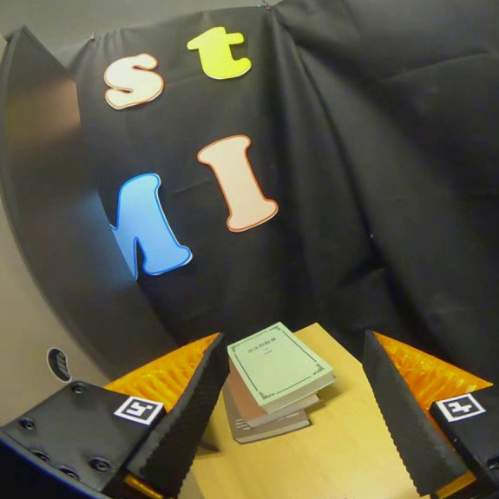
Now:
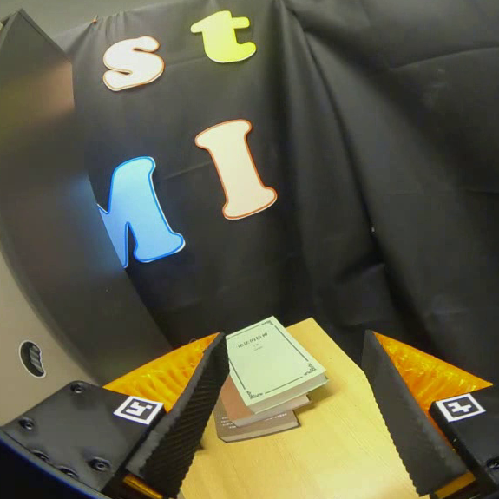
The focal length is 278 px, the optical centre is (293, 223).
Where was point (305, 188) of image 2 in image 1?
[304, 199]
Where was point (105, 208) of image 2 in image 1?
[114, 224]
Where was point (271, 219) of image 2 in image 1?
[273, 229]
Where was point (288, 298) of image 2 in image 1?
[294, 304]
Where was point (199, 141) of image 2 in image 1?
[201, 156]
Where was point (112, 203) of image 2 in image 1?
[120, 219]
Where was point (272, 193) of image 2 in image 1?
[273, 204]
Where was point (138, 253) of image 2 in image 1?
[147, 267]
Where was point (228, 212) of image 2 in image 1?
[232, 224]
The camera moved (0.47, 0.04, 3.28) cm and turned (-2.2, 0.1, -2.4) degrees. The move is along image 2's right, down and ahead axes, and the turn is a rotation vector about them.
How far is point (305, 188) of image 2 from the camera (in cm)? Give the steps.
In image 1: (304, 199)
Lens distortion: small
Corrected for the turn = (304, 199) rotated by (2.2, -0.1, 2.4) degrees = (305, 189)
Parallax in y = 189 - 188 = 1 px, too small to triangulate
Depth ≈ 77.1 cm
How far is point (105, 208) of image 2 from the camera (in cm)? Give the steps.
In image 1: (114, 224)
Lens distortion: too large to triangulate
Depth ≈ 58.4 cm
